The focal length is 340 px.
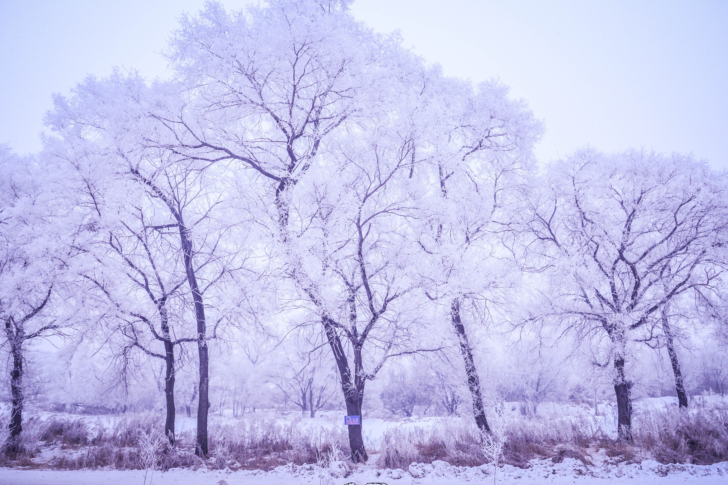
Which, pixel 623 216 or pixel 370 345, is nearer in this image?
pixel 370 345

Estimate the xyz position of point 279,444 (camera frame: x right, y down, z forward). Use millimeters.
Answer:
(-2555, 6109, 10130)

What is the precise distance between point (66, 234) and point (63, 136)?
4.40m

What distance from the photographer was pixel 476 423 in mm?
9705

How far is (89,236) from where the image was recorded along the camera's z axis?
30.3 ft

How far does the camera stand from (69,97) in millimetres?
10938

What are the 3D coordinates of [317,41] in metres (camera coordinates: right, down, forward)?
(-1.13, -4.88, 8.23)

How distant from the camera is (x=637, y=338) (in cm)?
975

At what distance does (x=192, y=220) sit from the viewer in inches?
454

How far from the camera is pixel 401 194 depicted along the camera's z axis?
1028 centimetres

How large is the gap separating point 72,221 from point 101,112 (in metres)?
3.46

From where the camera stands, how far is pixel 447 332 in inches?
355

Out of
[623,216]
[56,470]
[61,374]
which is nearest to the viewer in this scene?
[56,470]

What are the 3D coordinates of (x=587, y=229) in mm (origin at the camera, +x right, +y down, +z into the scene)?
(7089, -400, 10588)

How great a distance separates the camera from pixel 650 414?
10285 millimetres

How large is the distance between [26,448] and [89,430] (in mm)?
4541

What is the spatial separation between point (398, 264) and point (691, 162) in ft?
35.0

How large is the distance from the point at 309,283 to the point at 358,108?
5020mm

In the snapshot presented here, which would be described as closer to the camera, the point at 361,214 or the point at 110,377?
the point at 361,214

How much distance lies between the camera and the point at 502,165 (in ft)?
35.6

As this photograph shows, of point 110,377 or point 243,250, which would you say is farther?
point 110,377

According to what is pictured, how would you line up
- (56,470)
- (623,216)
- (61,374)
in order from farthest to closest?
(61,374), (623,216), (56,470)

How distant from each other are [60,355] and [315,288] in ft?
26.1
